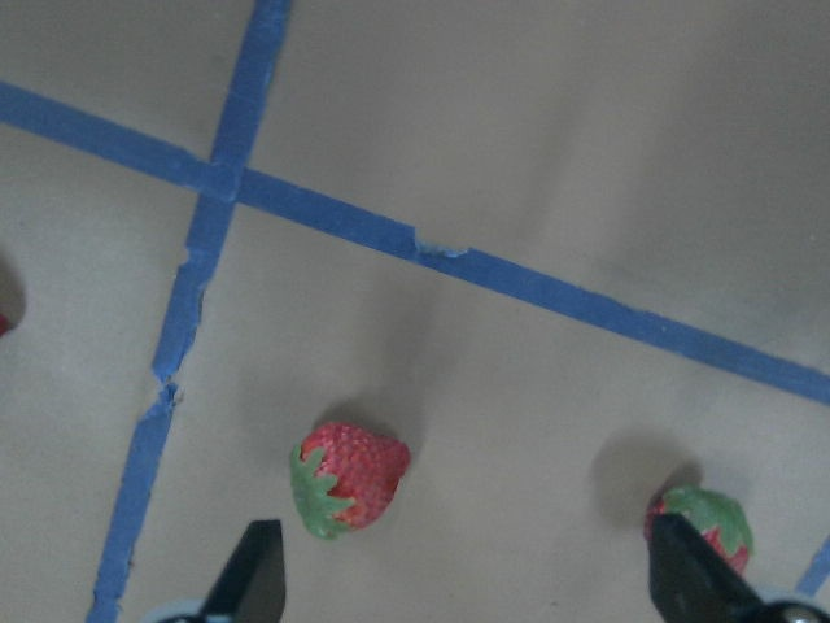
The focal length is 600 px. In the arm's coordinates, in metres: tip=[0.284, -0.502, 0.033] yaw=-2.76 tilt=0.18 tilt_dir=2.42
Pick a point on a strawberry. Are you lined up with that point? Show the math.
Strawberry: pixel (346, 467)
Spot straight below the gripper: (445, 460)
Error right in the picture: about -0.030 m
Error up in the picture: about 0.014 m
Picture right, in the arm's axes = (cos(yaw), sin(yaw)) = (cos(-2.76), sin(-2.76)) = (-0.928, -0.372)
Picture up, in the arm's axes = (-sin(yaw), cos(yaw)) = (0.372, -0.928)
Move = error right * picture right + error up * picture up = -0.030 * (-0.928, -0.372) + 0.014 * (0.372, -0.928) = (0.033, -0.002) m
Target = tip + move = (0.284, -0.502) + (0.033, -0.002) = (0.317, -0.504) m
Distance to move = sqrt(0.033^2 + (-0.002)^2) = 0.033 m
Lined up (within 0.02 m)? 0.033 >= 0.02, so no
